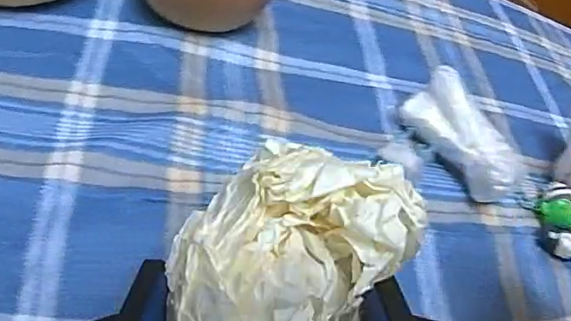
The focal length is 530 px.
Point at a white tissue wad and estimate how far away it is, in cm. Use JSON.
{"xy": [271, 270], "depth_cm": 9.5}
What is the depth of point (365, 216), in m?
0.101
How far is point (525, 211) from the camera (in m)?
0.257
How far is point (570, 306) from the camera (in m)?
0.222
